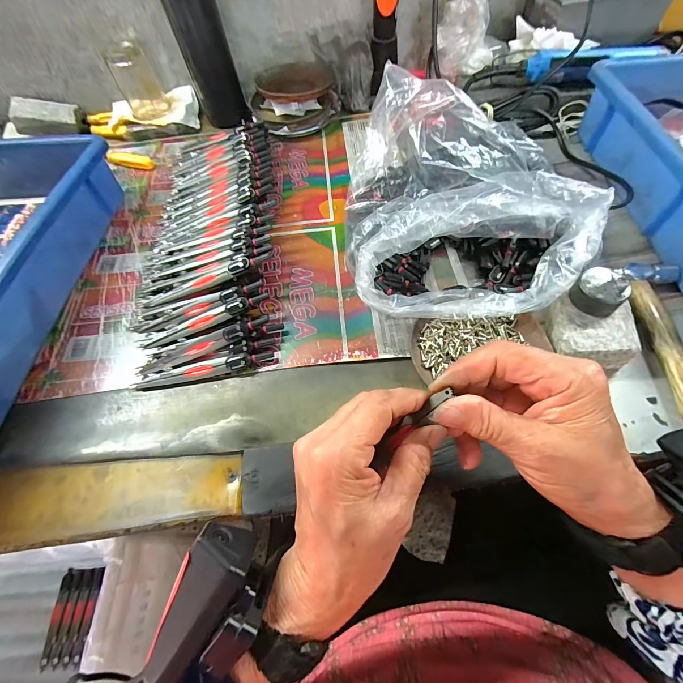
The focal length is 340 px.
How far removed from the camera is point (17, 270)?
306 mm

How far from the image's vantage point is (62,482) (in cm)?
27.4

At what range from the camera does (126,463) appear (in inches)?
11.04

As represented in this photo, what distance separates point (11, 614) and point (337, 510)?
2.335ft

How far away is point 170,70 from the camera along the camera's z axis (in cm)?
52.8

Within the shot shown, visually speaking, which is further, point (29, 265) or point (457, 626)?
point (29, 265)

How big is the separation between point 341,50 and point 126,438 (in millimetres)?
580

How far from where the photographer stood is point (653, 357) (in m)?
0.294

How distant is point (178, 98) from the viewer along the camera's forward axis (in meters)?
0.543

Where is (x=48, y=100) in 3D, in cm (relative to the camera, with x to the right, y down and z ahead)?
(-45.2, -37.3, 52.8)

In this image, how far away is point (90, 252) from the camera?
15.83 inches

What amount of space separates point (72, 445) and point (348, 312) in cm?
26.7

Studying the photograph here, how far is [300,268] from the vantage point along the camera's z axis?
376 millimetres

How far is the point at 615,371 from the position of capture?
295 mm

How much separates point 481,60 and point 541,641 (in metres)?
0.680

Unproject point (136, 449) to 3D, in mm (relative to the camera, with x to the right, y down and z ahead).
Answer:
(-167, 88, 278)

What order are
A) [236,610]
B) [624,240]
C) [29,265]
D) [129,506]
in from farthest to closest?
[624,240]
[29,265]
[129,506]
[236,610]

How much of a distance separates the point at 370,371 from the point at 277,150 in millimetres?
372

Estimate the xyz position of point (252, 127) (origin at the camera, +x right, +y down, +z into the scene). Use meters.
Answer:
(-0.118, -0.285, 0.454)

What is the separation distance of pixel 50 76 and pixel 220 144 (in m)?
0.314

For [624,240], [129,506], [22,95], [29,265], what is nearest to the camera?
[129,506]

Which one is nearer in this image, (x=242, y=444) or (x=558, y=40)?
(x=242, y=444)
